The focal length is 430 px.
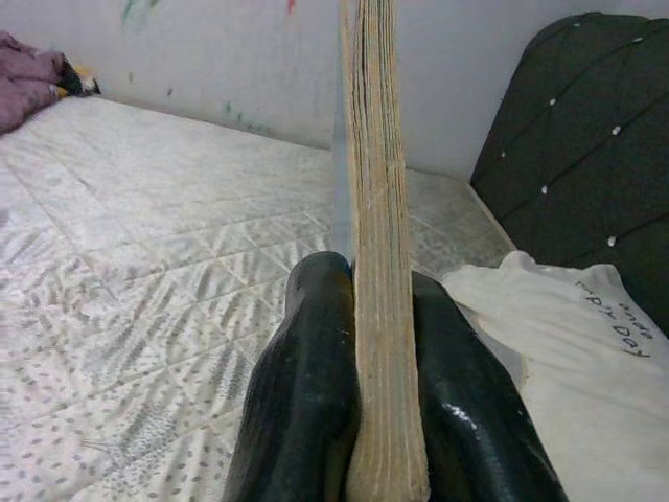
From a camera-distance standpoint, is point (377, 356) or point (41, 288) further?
point (41, 288)

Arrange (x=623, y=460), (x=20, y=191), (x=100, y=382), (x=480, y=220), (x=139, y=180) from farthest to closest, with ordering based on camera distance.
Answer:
(x=480, y=220)
(x=139, y=180)
(x=20, y=191)
(x=100, y=382)
(x=623, y=460)

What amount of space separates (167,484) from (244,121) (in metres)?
1.18

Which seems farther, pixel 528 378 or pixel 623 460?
pixel 528 378

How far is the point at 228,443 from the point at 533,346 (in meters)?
0.40

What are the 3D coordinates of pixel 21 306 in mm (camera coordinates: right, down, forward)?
(-432, 79, 578)

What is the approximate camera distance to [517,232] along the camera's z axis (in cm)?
111.9

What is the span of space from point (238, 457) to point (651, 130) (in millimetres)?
954

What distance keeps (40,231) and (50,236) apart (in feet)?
0.07

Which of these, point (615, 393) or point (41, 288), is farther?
point (41, 288)

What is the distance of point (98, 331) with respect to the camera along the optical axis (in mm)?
574

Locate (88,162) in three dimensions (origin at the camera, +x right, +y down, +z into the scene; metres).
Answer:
(-0.567, -0.196, 0.961)

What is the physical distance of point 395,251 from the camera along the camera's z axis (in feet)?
0.23

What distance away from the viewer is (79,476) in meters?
0.42

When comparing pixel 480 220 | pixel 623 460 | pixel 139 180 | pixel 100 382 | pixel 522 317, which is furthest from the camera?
pixel 480 220

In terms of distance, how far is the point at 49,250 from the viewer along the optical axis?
685 mm

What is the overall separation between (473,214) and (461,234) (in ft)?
0.55

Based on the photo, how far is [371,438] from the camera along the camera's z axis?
60mm

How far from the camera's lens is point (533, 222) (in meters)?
1.06

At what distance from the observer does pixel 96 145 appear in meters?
1.04

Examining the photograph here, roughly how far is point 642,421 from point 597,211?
1.728 ft

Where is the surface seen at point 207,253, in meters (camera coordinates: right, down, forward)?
(-0.240, 0.008, 0.779)

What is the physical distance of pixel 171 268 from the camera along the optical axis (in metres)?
0.72
